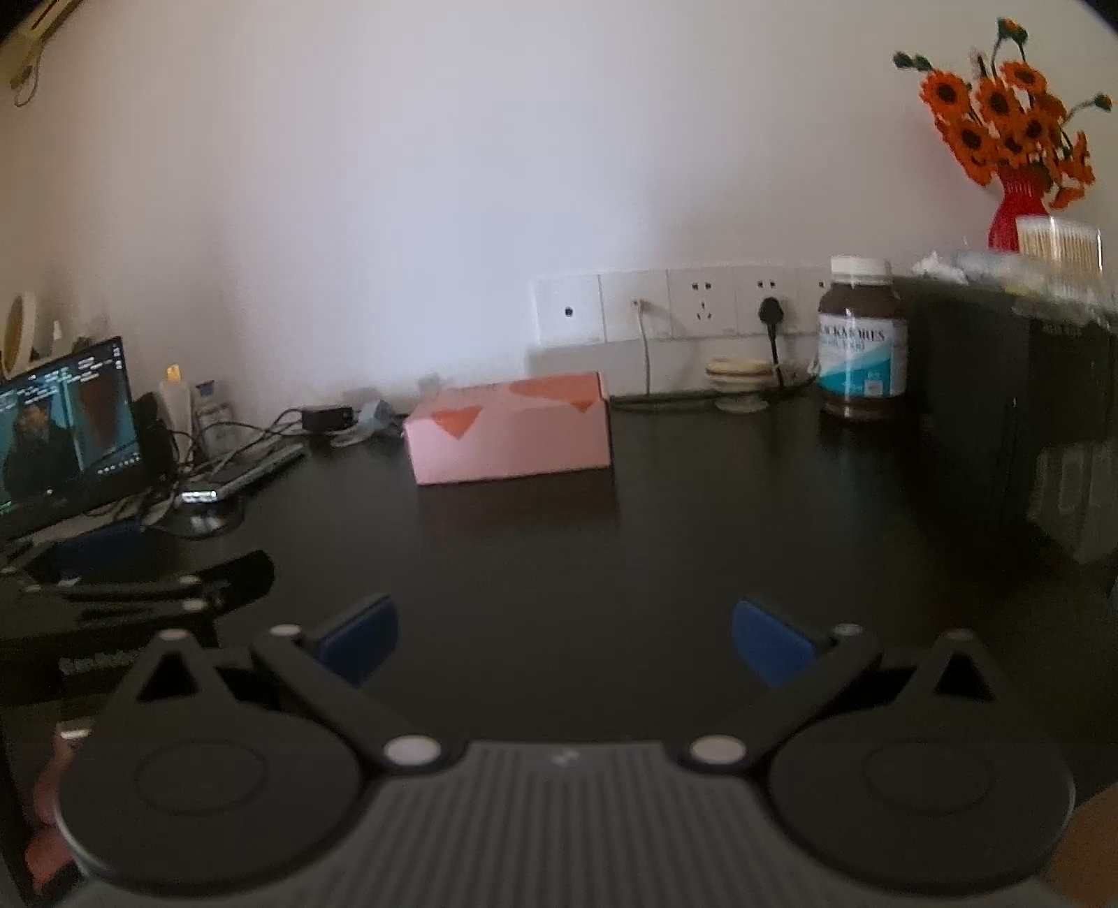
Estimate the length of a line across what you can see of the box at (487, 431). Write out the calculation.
Physical size ≈ 17.1 cm
Edges: (407, 440), (607, 418)
Size in pixels = √((607 - 407)² + (440 - 418)²) = 201 px
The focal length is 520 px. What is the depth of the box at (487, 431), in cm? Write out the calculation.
Depth = focal length · physical size / size in pixels = 520 · 17.1 / 201 = 44.2 cm
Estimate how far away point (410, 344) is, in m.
0.685
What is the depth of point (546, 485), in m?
0.419
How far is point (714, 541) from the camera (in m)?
0.307
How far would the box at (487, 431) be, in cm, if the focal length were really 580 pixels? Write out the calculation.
Depth = focal length · physical size / size in pixels = 580 · 17.1 / 201 = 49.3 cm
